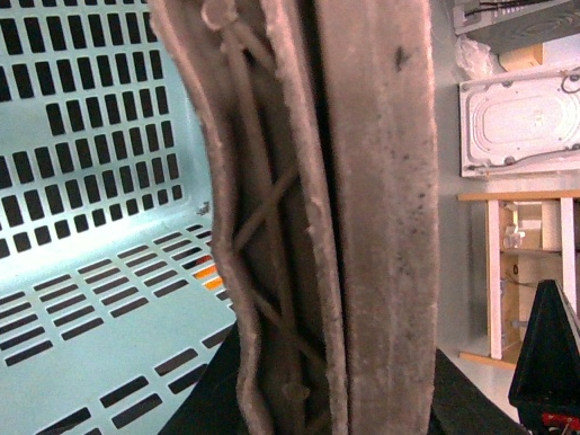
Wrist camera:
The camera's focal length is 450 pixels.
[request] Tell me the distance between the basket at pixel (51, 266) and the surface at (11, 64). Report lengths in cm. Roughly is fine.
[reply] about 14 centimeters
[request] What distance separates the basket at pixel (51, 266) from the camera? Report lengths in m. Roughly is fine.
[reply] about 0.31 meters
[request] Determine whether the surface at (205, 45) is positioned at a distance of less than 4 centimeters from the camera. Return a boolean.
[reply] false
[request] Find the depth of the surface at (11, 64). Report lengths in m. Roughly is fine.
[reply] about 0.27 meters
